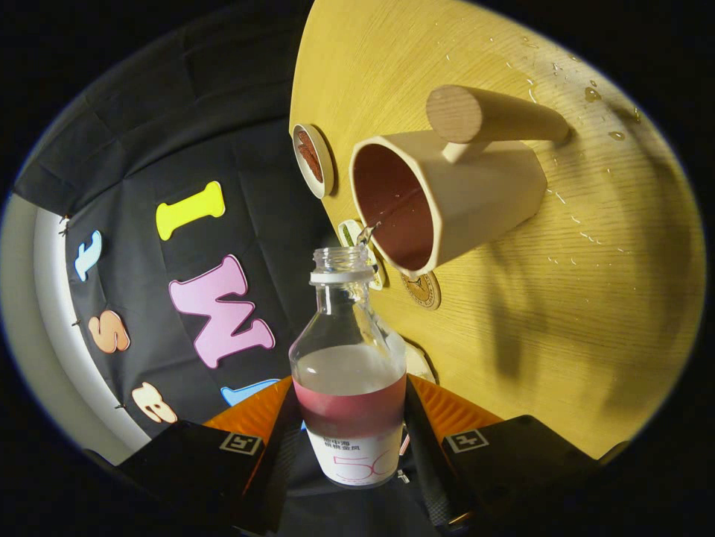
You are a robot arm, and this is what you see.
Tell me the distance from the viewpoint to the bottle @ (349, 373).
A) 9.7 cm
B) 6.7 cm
A) 9.7 cm
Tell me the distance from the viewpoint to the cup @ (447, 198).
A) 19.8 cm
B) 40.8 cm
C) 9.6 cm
C) 9.6 cm
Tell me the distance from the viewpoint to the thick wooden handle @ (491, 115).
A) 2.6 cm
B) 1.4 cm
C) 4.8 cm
C) 4.8 cm
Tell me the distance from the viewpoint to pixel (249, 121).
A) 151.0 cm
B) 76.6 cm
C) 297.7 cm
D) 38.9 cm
B) 76.6 cm
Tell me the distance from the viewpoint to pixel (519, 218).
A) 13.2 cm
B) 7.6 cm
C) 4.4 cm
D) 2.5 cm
A) 13.2 cm
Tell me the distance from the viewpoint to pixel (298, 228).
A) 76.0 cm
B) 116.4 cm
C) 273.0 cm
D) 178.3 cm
A) 76.0 cm
